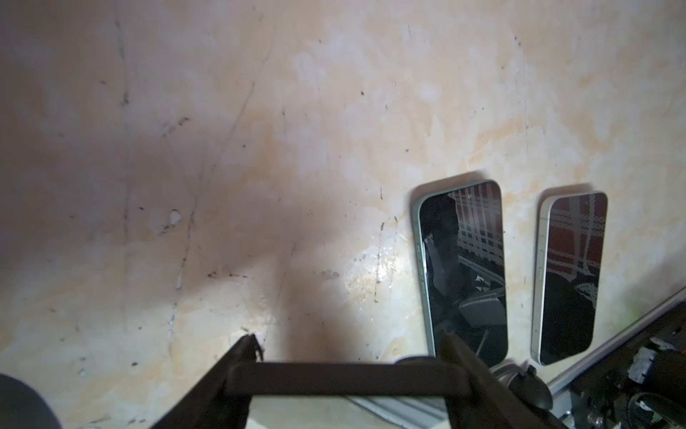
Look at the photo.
Give me the range from the camera to the spot at column 322, row 226.
approx. 15.4 cm
Which is nearer to the camera, would you say: the spot at column 485, row 95 or the dark bar at column 345, row 379?
the dark bar at column 345, row 379
Depth difference? the spot at column 512, row 265 vs. the spot at column 152, row 143.
approx. 8.2 cm
Is the spot at column 264, row 28 nearer to the camera than the spot at column 423, row 283, or the other way round?
the spot at column 264, row 28
Depth to the spot at column 348, row 344, please.
approx. 16.8 cm
